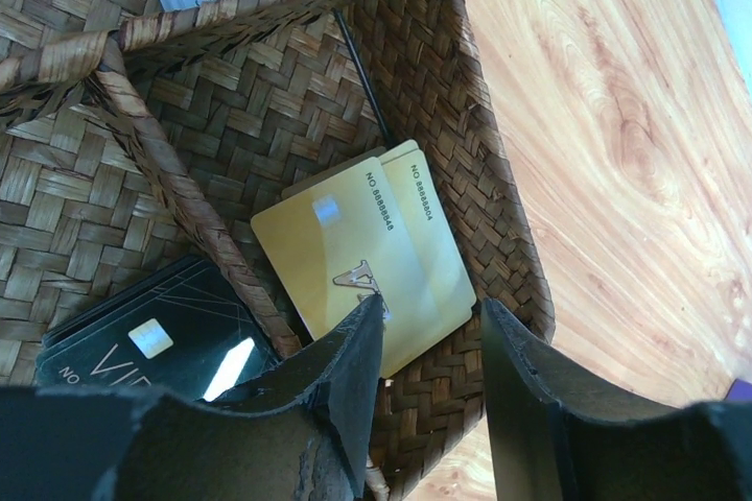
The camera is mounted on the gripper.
1. My fingers vs the basket @ (x=454, y=158): how far apart, left to right? (Unit: cm) Tell me briefly.
It comes to 0.9 centimeters to the right.
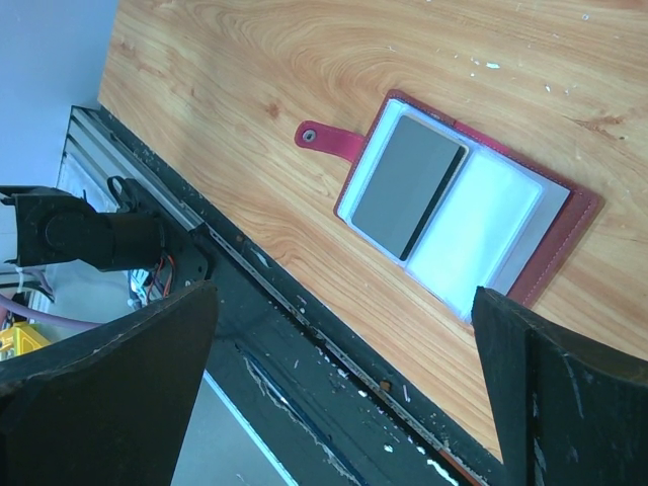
2. My fingers vs the card holder @ (x=462, y=217): how far apart, left to right? (Unit: cm) Tell me briefly.
It comes to 6.9 centimeters to the right.
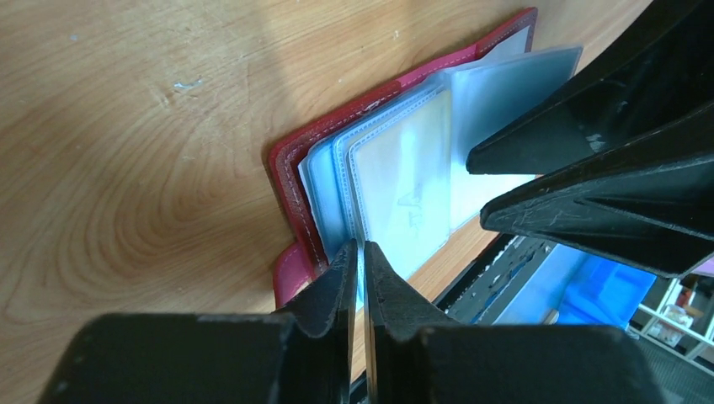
3. My fingers vs the card holder @ (x=285, y=180): how far apart, left to right? (Unit: cm) Tell me briefly.
It comes to 2.4 centimeters to the left.
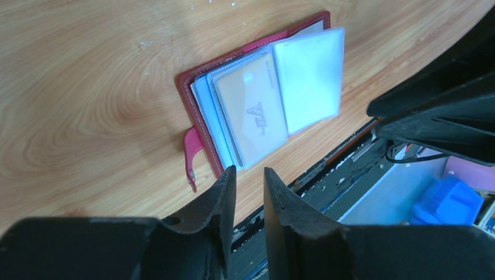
4. My fingers vs the loose sleeve @ (x=308, y=79): how far apart, left to right? (Unit: cm) Tell me briefly.
It comes to 5.3 centimeters to the right.
